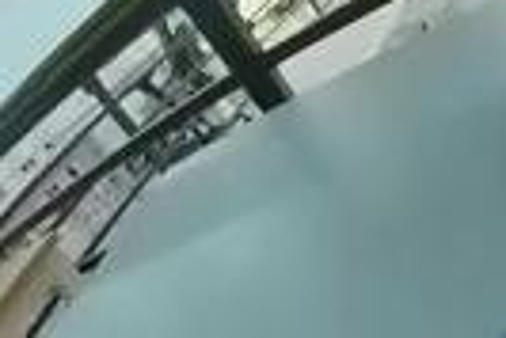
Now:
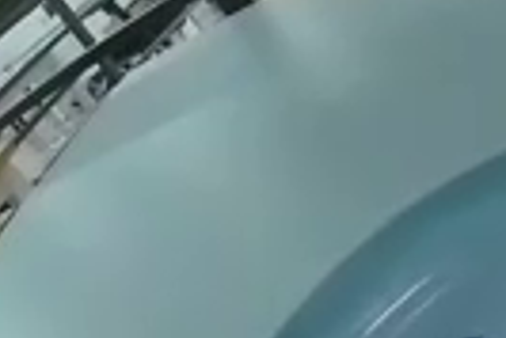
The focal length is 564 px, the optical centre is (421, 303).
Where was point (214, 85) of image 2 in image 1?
[260, 190]
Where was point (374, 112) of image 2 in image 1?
[419, 230]
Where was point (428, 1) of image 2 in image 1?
[462, 106]
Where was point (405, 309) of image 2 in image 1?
out of view
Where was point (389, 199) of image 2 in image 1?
[441, 328]
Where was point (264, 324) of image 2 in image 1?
out of view
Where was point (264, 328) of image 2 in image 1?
out of view
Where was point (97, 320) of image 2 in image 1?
out of view
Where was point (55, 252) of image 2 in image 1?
out of view
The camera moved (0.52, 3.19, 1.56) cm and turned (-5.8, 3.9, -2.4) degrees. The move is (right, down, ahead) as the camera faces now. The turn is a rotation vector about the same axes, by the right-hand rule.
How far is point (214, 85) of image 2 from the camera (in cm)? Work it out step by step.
Match in image 1: (260, 190)
Lens distortion: too large to triangulate
Depth by eye: about 48.9 cm
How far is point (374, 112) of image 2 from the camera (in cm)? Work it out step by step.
Match in image 1: (419, 230)
Lens distortion: too large to triangulate
Depth by eye: about 31.5 cm
